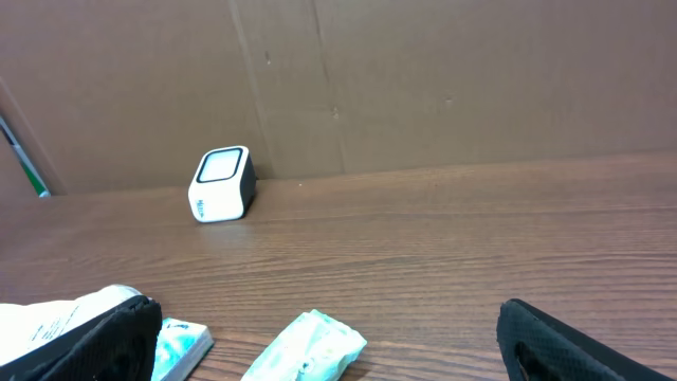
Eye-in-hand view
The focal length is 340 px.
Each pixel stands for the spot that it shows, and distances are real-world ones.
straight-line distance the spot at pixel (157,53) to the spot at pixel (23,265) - 43 centimetres.
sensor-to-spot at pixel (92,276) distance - 49 centimetres.
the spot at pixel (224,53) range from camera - 61 centimetres.
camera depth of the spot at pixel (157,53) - 65 centimetres.
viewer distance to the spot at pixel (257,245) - 49 centimetres.
